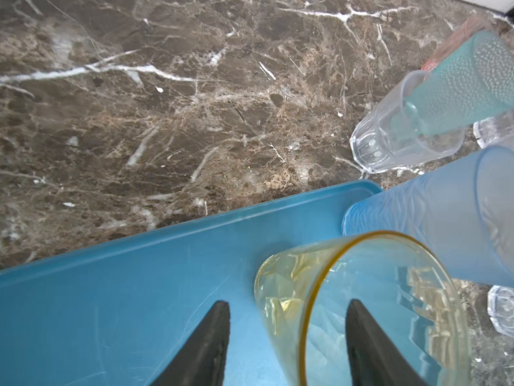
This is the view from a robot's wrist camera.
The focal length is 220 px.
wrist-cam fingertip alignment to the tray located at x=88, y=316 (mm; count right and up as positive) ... [-146, -66]
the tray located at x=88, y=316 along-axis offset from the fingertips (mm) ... 48
